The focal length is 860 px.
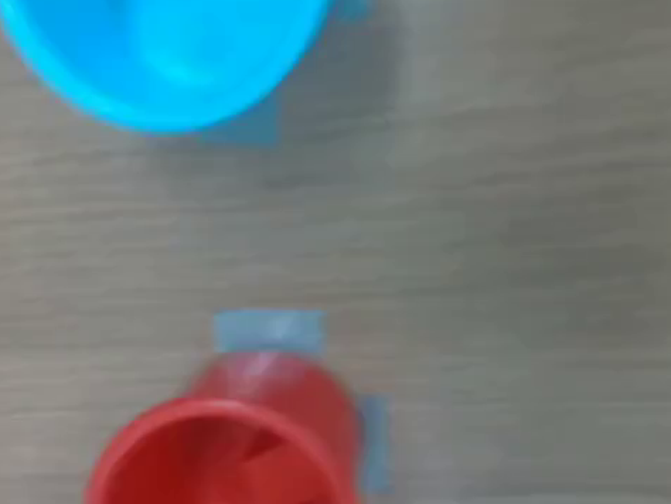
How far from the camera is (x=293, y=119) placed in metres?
0.325

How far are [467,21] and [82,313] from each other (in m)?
0.190

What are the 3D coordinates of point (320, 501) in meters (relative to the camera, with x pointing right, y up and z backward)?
(-0.006, -0.104, -0.356)

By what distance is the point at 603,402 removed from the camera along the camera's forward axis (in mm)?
336

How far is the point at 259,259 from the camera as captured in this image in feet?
1.119

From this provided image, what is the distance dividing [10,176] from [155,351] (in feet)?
0.293

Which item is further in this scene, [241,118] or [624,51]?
[241,118]

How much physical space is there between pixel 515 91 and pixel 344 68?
0.062m

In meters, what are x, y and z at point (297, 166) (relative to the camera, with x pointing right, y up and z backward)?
(-0.014, 0.032, -0.330)

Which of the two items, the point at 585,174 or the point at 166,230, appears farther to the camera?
the point at 166,230

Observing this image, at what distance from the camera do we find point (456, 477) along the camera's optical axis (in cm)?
35.3

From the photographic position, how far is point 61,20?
274 mm

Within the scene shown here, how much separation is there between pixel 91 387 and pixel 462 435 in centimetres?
15.6

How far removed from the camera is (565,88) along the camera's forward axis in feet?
1.015

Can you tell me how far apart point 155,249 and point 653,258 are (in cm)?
19.1

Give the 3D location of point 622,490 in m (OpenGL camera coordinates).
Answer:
(0.115, -0.096, -0.344)

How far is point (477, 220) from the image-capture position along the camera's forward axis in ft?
1.067

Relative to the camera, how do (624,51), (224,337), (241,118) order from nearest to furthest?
(624,51)
(241,118)
(224,337)

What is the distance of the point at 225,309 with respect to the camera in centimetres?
34.9

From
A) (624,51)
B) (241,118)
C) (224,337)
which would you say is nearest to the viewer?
(624,51)

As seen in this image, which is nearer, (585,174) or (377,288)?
(585,174)

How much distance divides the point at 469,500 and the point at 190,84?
20.0 centimetres

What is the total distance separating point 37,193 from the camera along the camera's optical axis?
1.138ft
